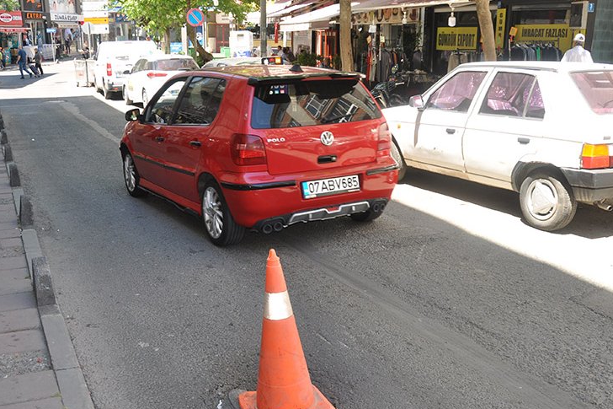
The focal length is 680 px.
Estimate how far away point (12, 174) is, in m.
9.391
